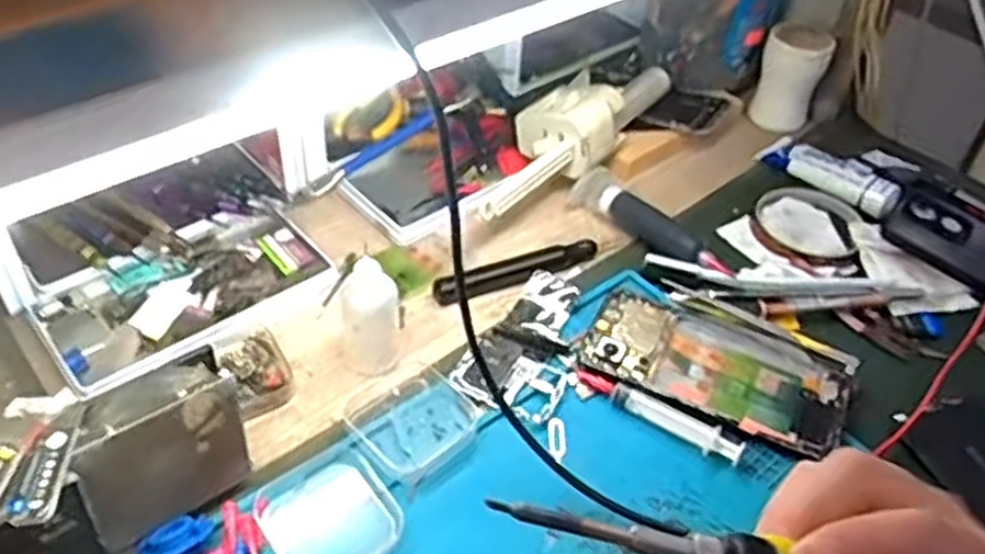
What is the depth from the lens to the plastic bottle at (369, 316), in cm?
51.7
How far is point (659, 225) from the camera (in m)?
0.619
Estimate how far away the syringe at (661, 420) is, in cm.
50.2
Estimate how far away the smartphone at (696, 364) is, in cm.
53.2
